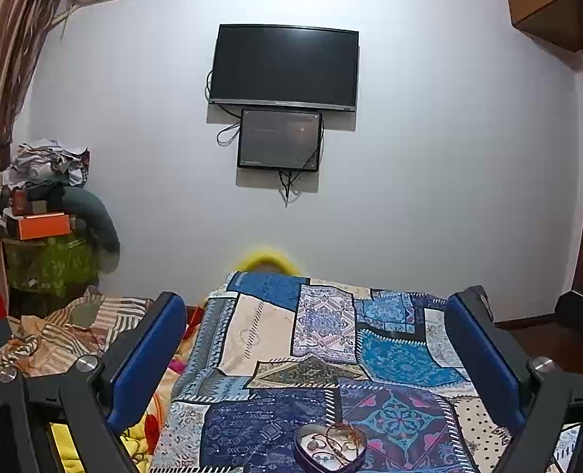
1. The blue patchwork bedspread at (262,340) and the purple heart-shaped tin at (329,453): distance? In metres, please. Return JSON.
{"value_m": 0.44}
2. What's the range from the camera to the blue patchwork bedspread at (262,340)? In metres, please. Return JSON.
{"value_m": 0.79}
3. If I'm looking through this camera, how far away is point (191,376)? In metres, please. Return JSON.
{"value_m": 0.60}
4. For the purple heart-shaped tin at (329,453) and the cluttered stand at (44,229), which is farther from the camera? Return JSON.
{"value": "cluttered stand"}
